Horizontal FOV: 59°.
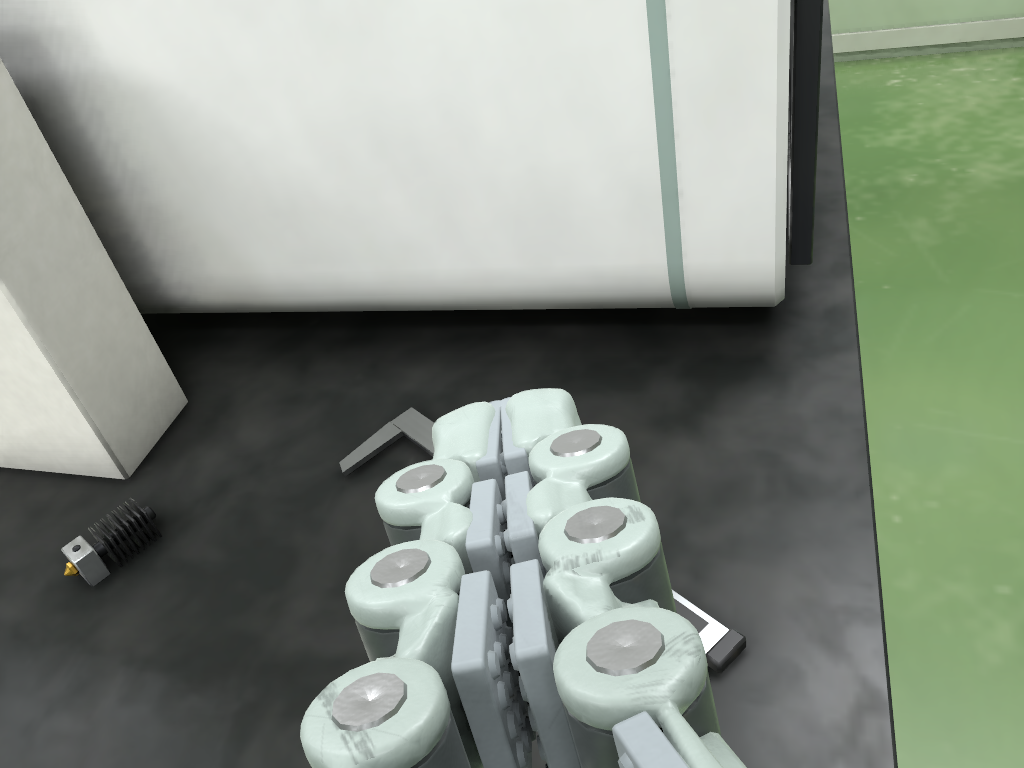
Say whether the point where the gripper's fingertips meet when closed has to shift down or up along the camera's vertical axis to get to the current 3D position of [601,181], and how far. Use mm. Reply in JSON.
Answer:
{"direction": "up", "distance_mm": 117}

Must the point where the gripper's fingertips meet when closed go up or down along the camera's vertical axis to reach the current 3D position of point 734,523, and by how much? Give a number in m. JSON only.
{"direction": "down", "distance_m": 0.046}

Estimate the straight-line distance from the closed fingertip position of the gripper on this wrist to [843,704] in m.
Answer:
0.254

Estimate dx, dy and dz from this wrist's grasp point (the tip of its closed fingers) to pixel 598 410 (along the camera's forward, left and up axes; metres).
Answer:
(0.344, -0.046, 0.004)

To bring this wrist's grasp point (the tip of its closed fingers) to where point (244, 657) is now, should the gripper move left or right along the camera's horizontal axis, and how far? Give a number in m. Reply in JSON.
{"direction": "left", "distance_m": 0.122}

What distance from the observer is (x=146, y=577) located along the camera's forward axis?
18.03 inches

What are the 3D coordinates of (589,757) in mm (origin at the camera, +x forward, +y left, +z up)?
(88, -7, -36)

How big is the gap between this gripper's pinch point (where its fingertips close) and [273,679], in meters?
0.293

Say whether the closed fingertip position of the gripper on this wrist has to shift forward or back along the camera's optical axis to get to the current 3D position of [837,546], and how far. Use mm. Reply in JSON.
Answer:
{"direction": "forward", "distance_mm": 250}

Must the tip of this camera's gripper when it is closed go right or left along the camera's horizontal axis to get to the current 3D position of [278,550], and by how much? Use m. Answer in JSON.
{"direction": "left", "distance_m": 0.118}

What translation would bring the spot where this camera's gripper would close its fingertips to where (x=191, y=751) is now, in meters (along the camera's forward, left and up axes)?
(0.230, 0.135, -0.135)

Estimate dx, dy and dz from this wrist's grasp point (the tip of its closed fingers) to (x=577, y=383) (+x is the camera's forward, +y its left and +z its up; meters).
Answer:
(0.364, -0.036, 0.019)

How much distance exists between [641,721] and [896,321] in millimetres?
1958

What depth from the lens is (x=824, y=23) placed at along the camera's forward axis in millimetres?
834

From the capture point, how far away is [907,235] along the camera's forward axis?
82.18 inches

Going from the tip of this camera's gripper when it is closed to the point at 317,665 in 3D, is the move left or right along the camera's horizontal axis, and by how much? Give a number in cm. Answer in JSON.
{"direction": "left", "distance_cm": 8.7}

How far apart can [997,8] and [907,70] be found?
0.289 metres

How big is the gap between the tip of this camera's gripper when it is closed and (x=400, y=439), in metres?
0.360

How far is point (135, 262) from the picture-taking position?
547 mm

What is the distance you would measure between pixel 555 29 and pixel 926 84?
262.4 cm
